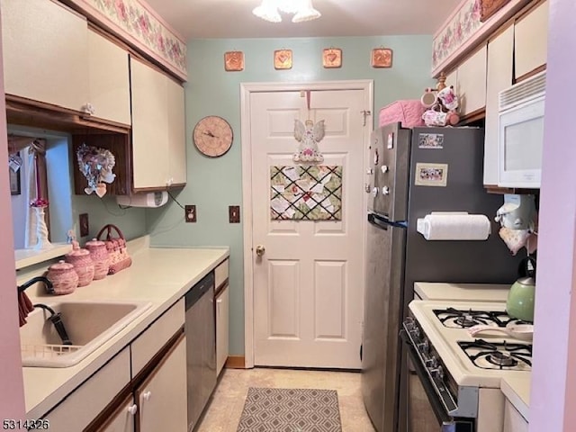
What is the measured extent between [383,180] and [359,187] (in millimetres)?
760

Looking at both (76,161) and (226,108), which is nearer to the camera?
(76,161)

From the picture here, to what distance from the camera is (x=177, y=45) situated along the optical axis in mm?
2744

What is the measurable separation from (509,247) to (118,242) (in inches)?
78.0

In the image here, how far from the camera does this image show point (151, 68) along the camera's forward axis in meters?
2.36

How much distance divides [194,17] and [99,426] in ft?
7.26

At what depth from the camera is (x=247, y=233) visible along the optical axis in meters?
2.99

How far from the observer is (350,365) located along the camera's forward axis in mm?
3029

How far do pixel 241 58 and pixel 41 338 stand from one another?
7.02ft

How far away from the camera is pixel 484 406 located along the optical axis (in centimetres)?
116

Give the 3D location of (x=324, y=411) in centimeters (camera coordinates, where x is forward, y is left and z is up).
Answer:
(253, -22, -121)

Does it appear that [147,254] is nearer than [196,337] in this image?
No

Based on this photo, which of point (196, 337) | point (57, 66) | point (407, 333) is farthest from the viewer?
point (196, 337)

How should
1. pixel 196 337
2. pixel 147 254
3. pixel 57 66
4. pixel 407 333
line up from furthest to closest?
pixel 147 254 > pixel 196 337 > pixel 407 333 > pixel 57 66

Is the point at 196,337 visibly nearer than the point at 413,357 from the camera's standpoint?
No

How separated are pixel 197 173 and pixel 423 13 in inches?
70.7

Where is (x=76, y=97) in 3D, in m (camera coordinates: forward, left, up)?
(1.60, 0.82, 0.46)

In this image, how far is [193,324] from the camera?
7.17ft

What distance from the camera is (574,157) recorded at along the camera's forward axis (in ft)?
2.10

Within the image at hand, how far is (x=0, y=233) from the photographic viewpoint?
66 centimetres

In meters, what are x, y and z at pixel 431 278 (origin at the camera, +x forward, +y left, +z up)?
(2.00, -0.70, -0.30)

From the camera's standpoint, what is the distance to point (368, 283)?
2.47 metres

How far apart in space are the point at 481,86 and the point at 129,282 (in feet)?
6.52
